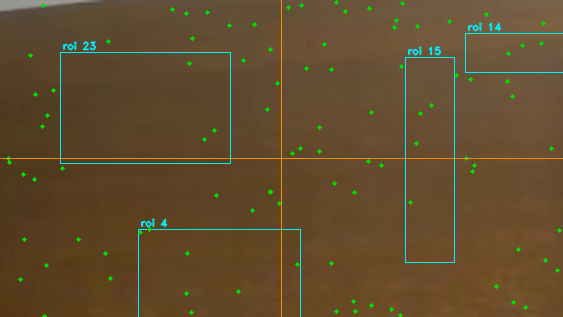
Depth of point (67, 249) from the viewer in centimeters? 38.1 cm
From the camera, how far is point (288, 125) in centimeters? 43.8 cm
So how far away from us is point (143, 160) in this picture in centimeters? 43.5 cm
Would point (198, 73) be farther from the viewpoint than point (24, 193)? yes
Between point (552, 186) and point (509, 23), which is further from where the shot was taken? point (509, 23)
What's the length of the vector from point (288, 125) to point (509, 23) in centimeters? 17.7 cm
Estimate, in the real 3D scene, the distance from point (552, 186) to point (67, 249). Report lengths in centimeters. 25.0 cm
